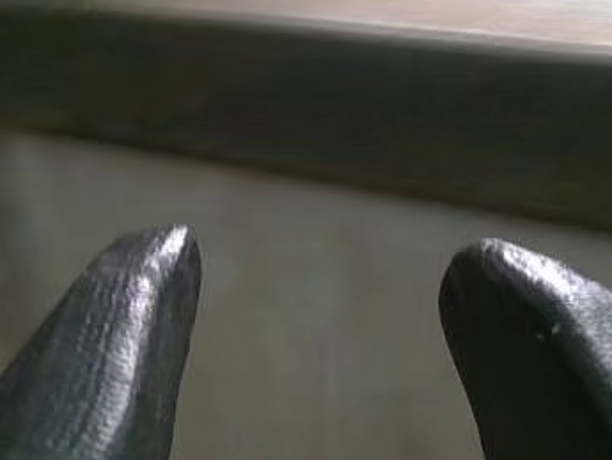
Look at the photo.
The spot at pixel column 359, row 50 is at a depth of 31.0 centimetres.
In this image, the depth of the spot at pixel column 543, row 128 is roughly 30.0 centimetres.
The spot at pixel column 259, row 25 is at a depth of 32.3 centimetres.
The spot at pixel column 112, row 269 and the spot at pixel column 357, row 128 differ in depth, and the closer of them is the spot at pixel column 112, row 269.
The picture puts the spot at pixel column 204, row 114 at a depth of 35.6 centimetres.
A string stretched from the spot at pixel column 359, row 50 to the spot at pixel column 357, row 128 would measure 3.7 centimetres.
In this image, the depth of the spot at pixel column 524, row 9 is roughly 33.0 centimetres.
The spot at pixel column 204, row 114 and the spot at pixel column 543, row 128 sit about 15.9 centimetres from each other.
